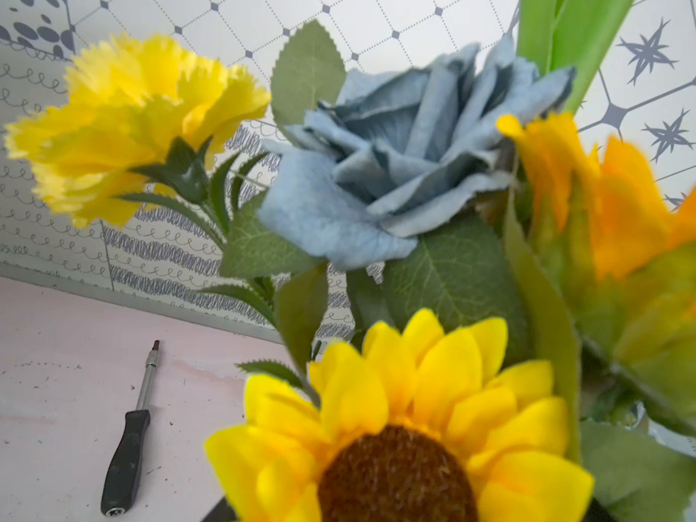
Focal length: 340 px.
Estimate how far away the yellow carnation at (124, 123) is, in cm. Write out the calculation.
Physical size ≈ 6.0 cm
Endpoints: (38, 195), (203, 57)
Size in the image = √((203 - 38)² + (195 - 57)²) = 215 px
Distance from the camera = focal length · physical size / size in the image = 340 · 6.0 / 215 = 9.5 cm
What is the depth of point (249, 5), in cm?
32.2
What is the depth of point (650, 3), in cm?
31.5
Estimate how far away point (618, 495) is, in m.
0.097
